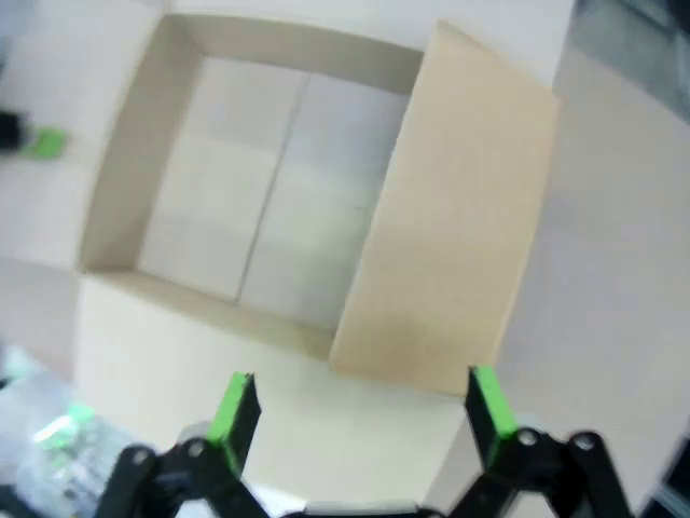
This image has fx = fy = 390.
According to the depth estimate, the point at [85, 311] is 29.5 cm from the camera.
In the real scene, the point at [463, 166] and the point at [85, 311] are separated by 33.2 cm, point to point.
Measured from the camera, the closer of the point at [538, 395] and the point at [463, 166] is the point at [463, 166].
